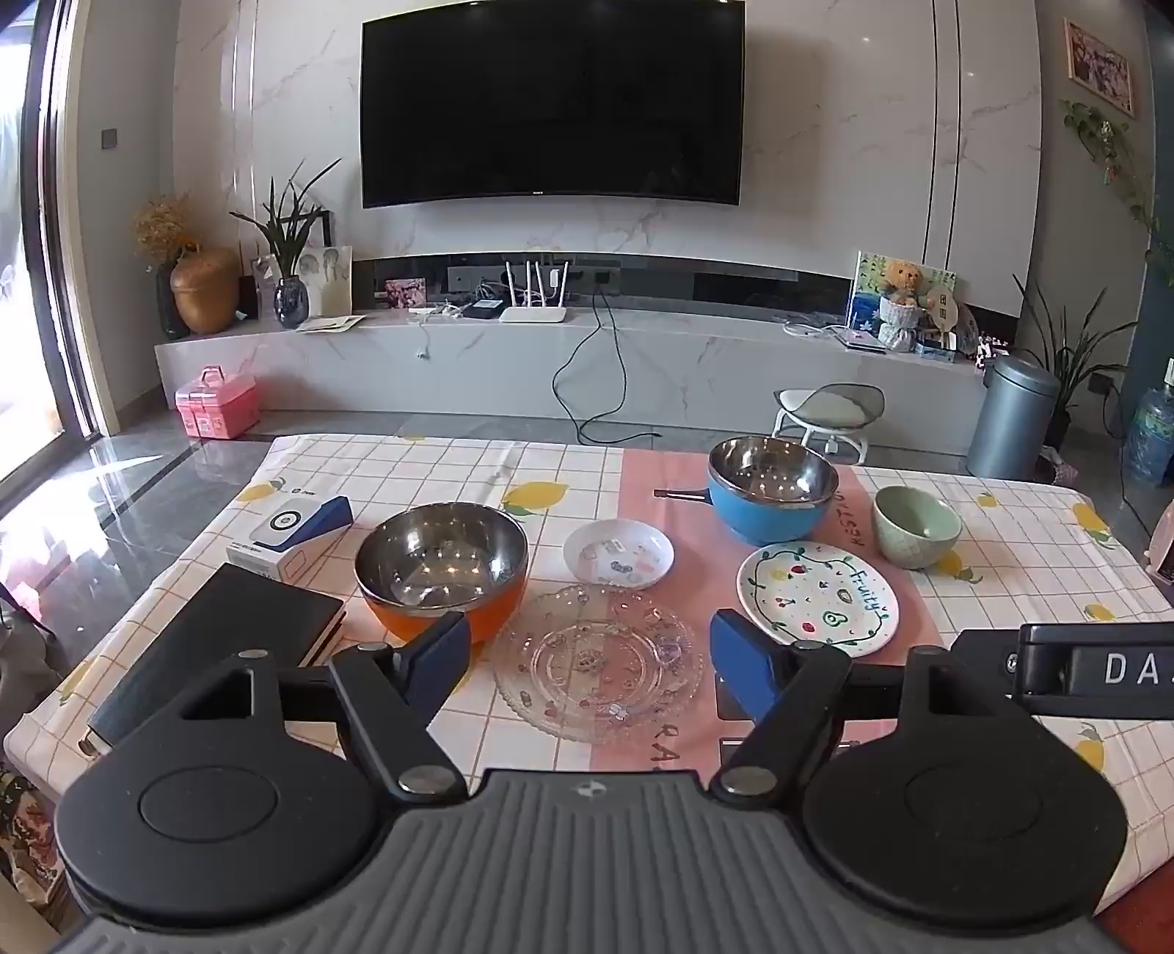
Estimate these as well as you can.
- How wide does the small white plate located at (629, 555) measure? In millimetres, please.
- Best guess: 96 millimetres.
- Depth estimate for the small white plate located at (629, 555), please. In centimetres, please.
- About 48.0 centimetres from the camera.
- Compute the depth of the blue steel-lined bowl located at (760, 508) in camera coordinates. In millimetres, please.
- Maybe 446 millimetres.
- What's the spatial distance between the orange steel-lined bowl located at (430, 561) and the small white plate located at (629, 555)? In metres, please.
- Looks like 0.176 metres.
